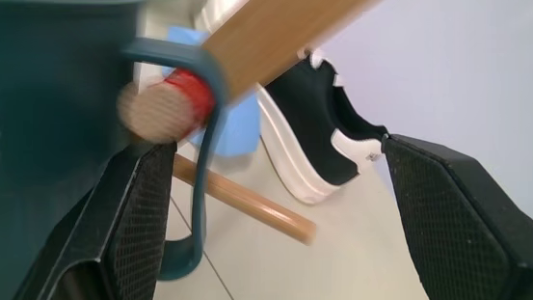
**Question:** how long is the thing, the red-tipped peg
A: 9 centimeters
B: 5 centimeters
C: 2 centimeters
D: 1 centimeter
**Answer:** C: 2 centimeters

